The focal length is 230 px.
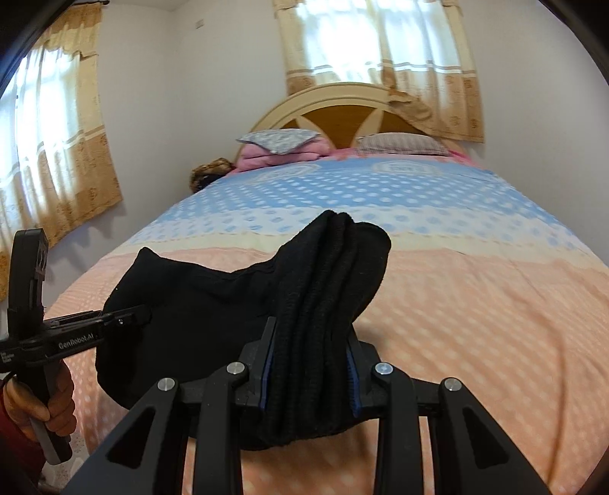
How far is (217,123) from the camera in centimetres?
172.1

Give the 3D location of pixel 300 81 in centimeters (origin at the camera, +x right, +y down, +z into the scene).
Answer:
(-4.5, -138.5, 140.5)

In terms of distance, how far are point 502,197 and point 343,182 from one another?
559 mm

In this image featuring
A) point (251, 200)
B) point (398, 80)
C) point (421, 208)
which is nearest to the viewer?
point (421, 208)

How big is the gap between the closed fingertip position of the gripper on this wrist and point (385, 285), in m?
0.188

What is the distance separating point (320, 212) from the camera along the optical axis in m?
0.564

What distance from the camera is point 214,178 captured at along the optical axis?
5.459 ft

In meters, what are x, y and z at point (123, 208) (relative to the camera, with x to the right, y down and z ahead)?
(-1.340, -0.393, 1.290)

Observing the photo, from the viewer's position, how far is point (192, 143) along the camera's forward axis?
6.091ft

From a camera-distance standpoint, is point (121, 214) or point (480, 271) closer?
point (480, 271)

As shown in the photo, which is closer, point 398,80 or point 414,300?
point 414,300

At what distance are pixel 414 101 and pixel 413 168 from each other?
86.8cm

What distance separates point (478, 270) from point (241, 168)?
145.4 cm

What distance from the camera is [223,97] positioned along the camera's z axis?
62.52 inches

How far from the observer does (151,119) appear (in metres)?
1.368

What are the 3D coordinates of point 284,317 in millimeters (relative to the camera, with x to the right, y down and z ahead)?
(-9, 24, 99)

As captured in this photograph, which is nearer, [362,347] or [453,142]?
[362,347]

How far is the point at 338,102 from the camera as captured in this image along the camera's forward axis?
1418mm

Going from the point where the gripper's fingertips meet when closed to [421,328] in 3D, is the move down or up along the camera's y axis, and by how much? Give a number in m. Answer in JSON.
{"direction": "down", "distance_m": 0.031}

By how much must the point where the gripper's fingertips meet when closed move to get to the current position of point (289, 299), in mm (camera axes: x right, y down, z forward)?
(-9, -20, -25)

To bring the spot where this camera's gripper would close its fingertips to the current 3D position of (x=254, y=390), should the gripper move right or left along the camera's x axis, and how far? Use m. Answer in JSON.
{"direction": "left", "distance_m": 0.018}

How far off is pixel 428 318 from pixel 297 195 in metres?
0.589

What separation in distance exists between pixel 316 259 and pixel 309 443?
14.0cm

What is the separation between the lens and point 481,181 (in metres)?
0.666

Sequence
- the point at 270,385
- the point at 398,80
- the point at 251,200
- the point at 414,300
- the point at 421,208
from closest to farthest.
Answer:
the point at 270,385 → the point at 414,300 → the point at 421,208 → the point at 251,200 → the point at 398,80

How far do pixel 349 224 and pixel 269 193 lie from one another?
71.2cm

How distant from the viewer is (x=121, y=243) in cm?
130.0
